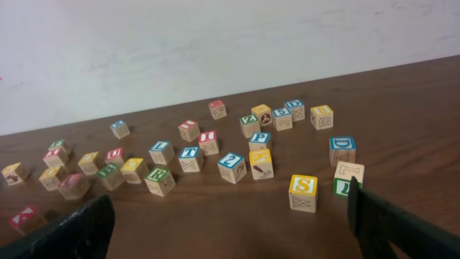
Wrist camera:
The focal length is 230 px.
Q: Rebuilding this photo as paper cutout layers, should the block at <304, 183> be placed behind the red-faced cube at <208, 143>?
A: No.
Q: Taking horizontal pixel position as a number rising toward the right, does the block at <304, 183> score higher than the red-faced cube at <208, 143>?
A: Yes.
Q: After a horizontal flip of the image, would the block at <304, 183> sit on the right side of the red-faced cube at <208, 143>?
A: No.
